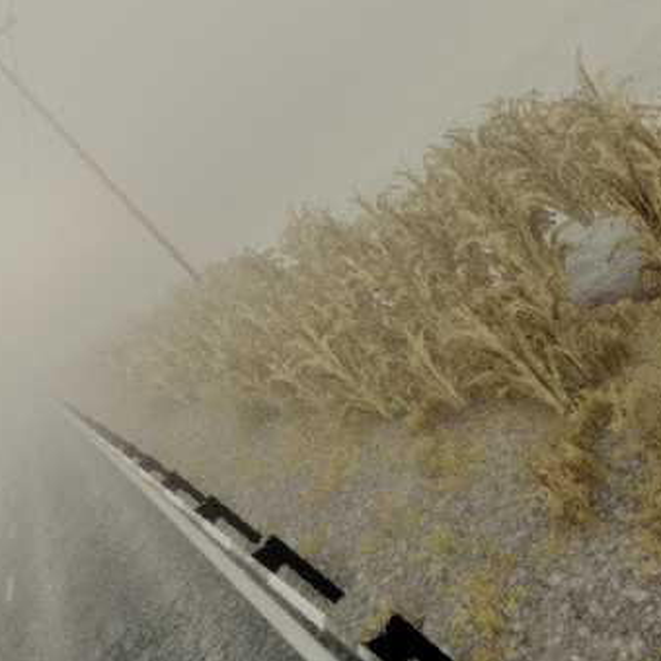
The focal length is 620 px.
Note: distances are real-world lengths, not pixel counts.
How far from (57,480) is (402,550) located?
17868 millimetres

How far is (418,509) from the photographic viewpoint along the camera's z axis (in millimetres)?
6071

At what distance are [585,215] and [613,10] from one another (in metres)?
9.53

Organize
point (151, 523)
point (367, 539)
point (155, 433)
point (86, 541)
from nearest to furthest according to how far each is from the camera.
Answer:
point (367, 539) < point (151, 523) < point (86, 541) < point (155, 433)

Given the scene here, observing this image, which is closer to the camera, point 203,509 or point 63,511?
point 203,509

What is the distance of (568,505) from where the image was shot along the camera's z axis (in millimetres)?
4634

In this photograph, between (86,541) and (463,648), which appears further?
(86,541)

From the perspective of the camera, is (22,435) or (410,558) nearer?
(410,558)

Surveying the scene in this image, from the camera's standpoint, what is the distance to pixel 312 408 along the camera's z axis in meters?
9.70

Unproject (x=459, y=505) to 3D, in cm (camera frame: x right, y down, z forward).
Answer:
(112, 155, 569)

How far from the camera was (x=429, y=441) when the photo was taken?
6629 millimetres

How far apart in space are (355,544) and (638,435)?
2.93 metres

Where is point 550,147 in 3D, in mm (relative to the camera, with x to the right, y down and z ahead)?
(2558, -2160, 7371)

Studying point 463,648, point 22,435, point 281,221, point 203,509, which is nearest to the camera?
point 463,648

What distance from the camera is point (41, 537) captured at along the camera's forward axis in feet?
52.3

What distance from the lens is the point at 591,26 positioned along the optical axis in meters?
14.8

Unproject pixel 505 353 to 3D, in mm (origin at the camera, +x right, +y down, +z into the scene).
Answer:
(1416, 181, 5195)

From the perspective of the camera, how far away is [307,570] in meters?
5.79

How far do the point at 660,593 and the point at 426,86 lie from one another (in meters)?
28.3

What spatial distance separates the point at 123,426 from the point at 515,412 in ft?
54.7

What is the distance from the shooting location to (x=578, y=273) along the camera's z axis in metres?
7.45
